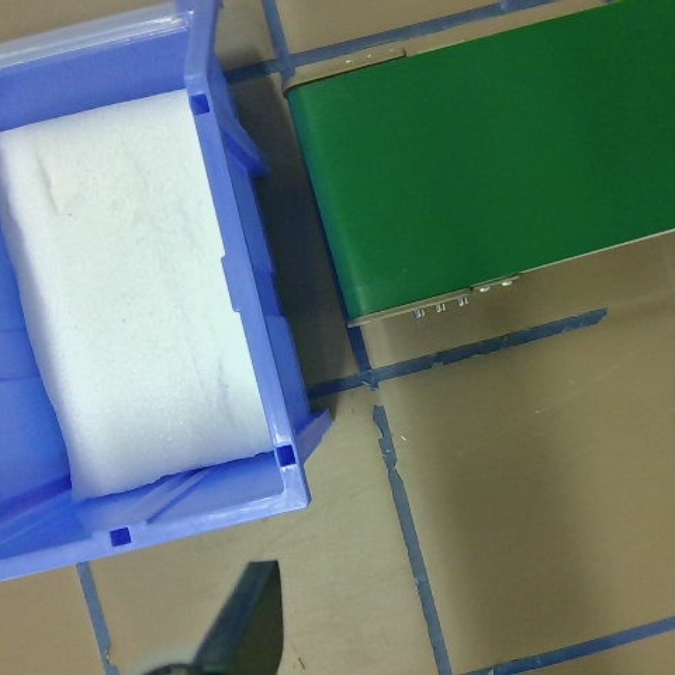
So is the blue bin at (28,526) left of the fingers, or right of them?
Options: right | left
left
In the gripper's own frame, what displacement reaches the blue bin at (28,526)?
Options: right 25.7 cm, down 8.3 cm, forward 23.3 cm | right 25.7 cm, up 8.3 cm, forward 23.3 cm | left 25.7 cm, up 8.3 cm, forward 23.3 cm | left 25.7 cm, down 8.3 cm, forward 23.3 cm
left 25.7 cm, down 8.3 cm, forward 23.3 cm
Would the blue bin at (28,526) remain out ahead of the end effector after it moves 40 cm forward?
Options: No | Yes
No
